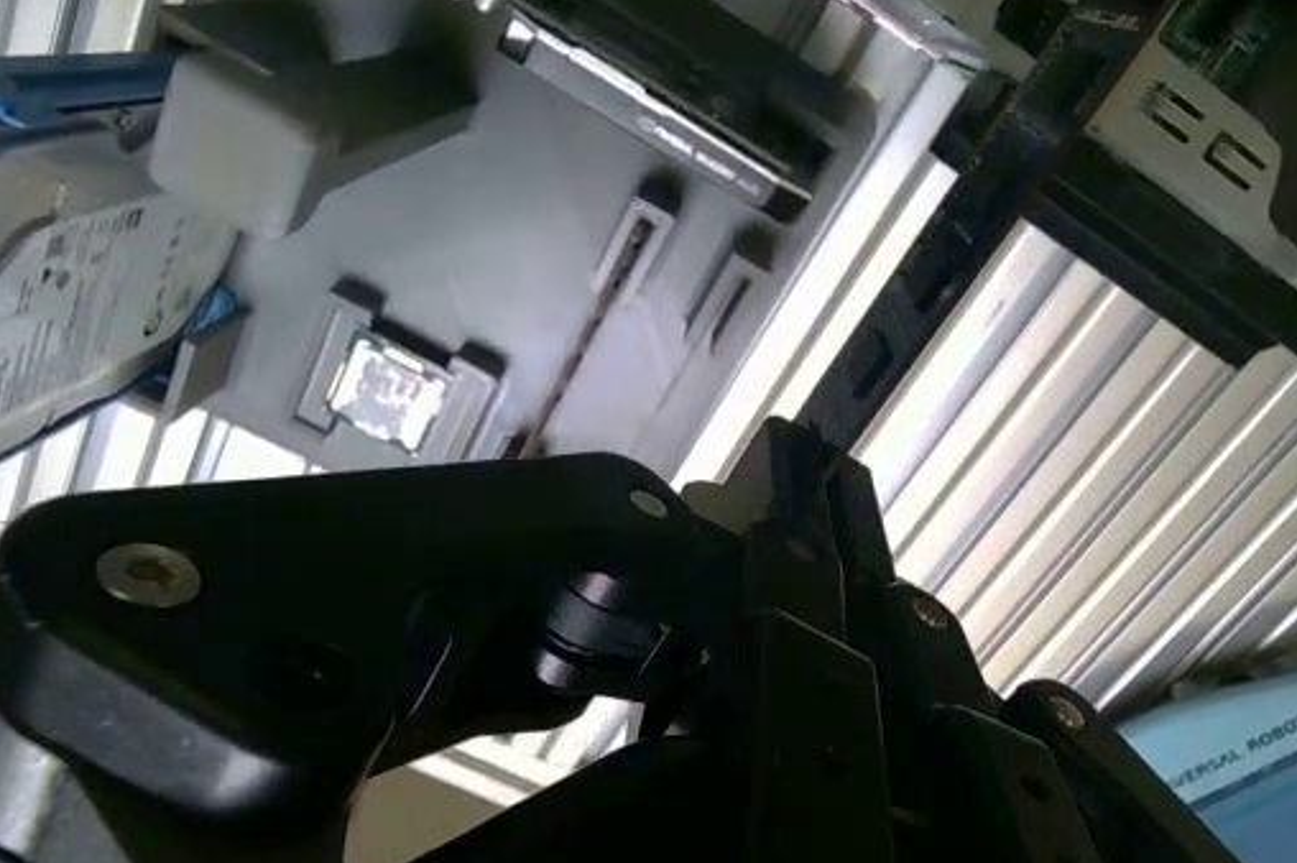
Determine the physical width of the square silver processor. (in cm) Approximately 3.7 cm.
